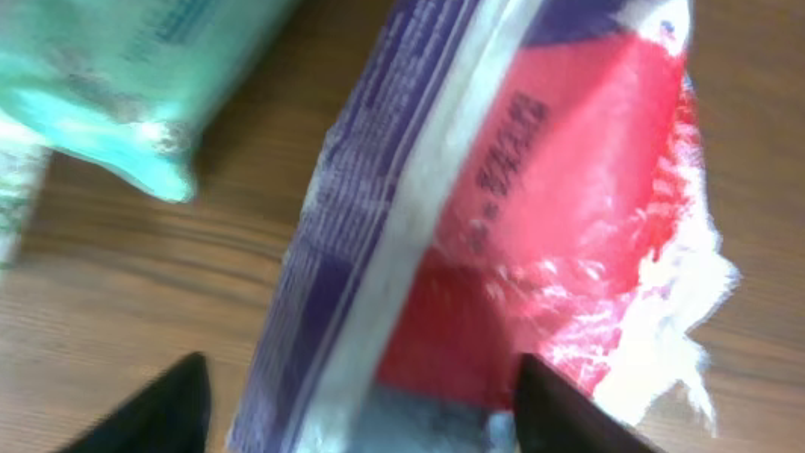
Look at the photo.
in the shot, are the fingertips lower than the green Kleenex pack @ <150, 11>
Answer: yes
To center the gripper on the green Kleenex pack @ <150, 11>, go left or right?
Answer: left
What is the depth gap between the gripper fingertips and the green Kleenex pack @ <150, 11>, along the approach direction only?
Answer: 3.6 in
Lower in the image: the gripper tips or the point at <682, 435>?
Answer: the point at <682, 435>
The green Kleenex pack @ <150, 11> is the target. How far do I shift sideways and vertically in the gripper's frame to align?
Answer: 2.6 in to the left, 2.4 in up
